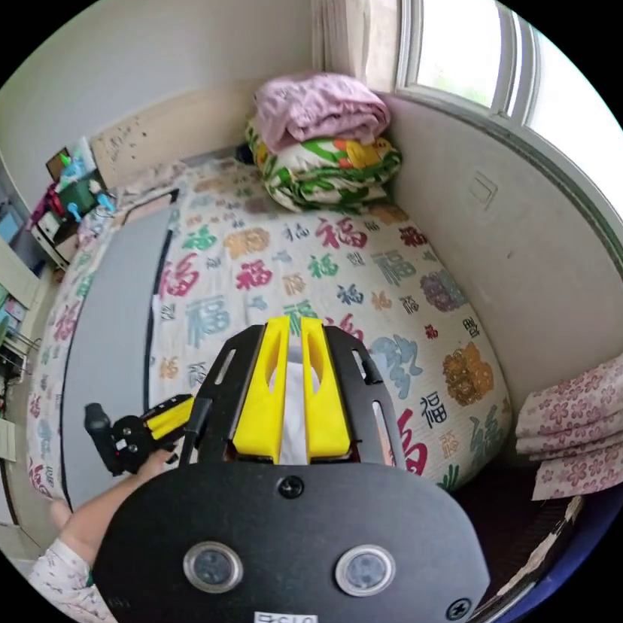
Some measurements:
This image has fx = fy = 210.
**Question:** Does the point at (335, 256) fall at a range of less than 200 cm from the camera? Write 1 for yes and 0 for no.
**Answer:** 1

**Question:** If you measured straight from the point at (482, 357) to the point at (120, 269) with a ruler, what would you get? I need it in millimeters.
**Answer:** About 1451 mm.

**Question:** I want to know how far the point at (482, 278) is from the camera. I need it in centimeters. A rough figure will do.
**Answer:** About 59 cm.

